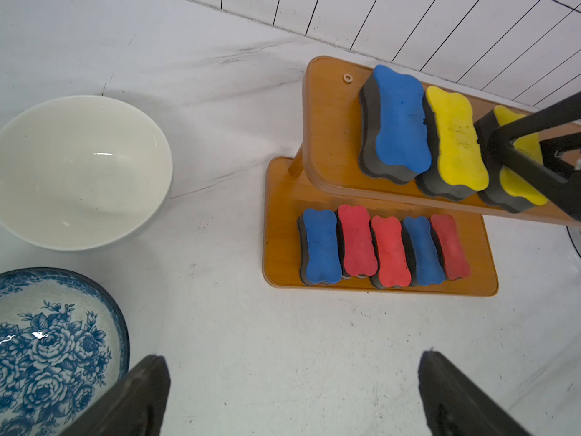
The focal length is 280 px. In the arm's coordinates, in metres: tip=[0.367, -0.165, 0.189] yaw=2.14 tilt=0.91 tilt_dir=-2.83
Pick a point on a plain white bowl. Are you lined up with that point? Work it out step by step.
Plain white bowl: pixel (77, 160)
Spot straight below the gripper: (224, 344)
Offset right in the picture ~ -0.143 m
Offset up in the picture ~ 0.144 m
Picture right, in the arm's axes = (cos(yaw), sin(yaw)) = (cos(2.14), sin(2.14)) = (-0.539, 0.842)
Picture up, in the arm's axes = (-sin(yaw), cos(yaw)) = (-0.842, -0.539)
Move = offset right * picture right + offset up * picture up = -0.143 * (-0.539, 0.842) + 0.144 * (-0.842, -0.539) = (-0.044, -0.198) m
Goal = tip + move = (0.367, -0.165) + (-0.044, -0.198) = (0.323, -0.363) m
Distance to move = sqrt((-0.044)**2 + (-0.198)**2) = 0.203 m
Lined up (within 0.02 m)? 0.203 >= 0.02, so no
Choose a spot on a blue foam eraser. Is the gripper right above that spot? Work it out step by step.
Blue foam eraser: pixel (428, 269)
Spot straight below the gripper: (224, 344)
Offset right in the picture ~ 0.199 m
Offset up in the picture ~ 0.065 m
Picture right, in the arm's axes = (cos(yaw), sin(yaw)) = (cos(2.14), sin(2.14)) = (-0.539, 0.842)
Picture up, in the arm's axes = (-sin(yaw), cos(yaw)) = (-0.842, -0.539)
Move = offset right * picture right + offset up * picture up = 0.199 * (-0.539, 0.842) + 0.065 * (-0.842, -0.539) = (-0.162, 0.133) m
Goal = tip + move = (0.367, -0.165) + (-0.162, 0.133) = (0.205, -0.032) m
Distance to move = sqrt((-0.162)**2 + 0.133**2) = 0.210 m
Lined up (within 0.02 m)? 0.210 >= 0.02, so no
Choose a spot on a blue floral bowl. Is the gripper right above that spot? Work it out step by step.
Blue floral bowl: pixel (13, 356)
Spot straight below the gripper: (224, 344)
Offset right in the picture ~ -0.147 m
Offset up in the picture ~ -0.004 m
Picture right, in the arm's axes = (cos(yaw), sin(yaw)) = (cos(2.14), sin(2.14)) = (-0.539, 0.842)
Picture up, in the arm's axes = (-sin(yaw), cos(yaw)) = (-0.842, -0.539)
Move = offset right * picture right + offset up * picture up = -0.147 * (-0.539, 0.842) + (-0.004) * (-0.842, -0.539) = (0.083, -0.122) m
Goal = tip + move = (0.367, -0.165) + (0.083, -0.122) = (0.450, -0.287) m
Distance to move = sqrt(0.083**2 + (-0.122)**2) = 0.148 m
Lined up (within 0.02 m)? 0.148 >= 0.02, so no
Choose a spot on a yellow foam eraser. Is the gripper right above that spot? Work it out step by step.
Yellow foam eraser: pixel (461, 169)
Spot straight below the gripper: (224, 344)
Offset right in the picture ~ 0.112 m
Offset up in the picture ~ 0.092 m
Picture right, in the arm's axes = (cos(yaw), sin(yaw)) = (cos(2.14), sin(2.14)) = (-0.539, 0.842)
Picture up, in the arm's axes = (-sin(yaw), cos(yaw)) = (-0.842, -0.539)
Move = offset right * picture right + offset up * picture up = 0.112 * (-0.539, 0.842) + 0.092 * (-0.842, -0.539) = (-0.138, 0.045) m
Goal = tip + move = (0.367, -0.165) + (-0.138, 0.045) = (0.229, -0.120) m
Distance to move = sqrt((-0.138)**2 + 0.045**2) = 0.145 m
Lined up (within 0.02 m)? 0.145 >= 0.02, so no
